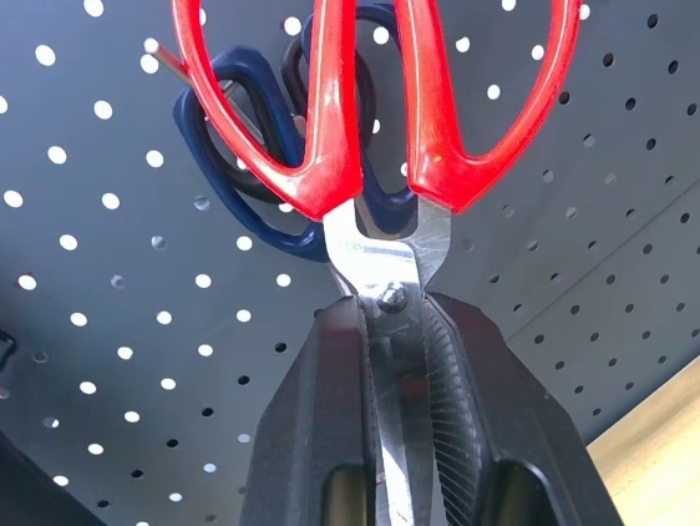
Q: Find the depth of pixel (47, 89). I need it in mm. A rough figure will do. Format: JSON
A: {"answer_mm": 166}
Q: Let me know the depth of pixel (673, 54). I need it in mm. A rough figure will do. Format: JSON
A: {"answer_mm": 212}
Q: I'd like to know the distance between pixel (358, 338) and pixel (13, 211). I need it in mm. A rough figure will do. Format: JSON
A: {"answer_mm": 161}
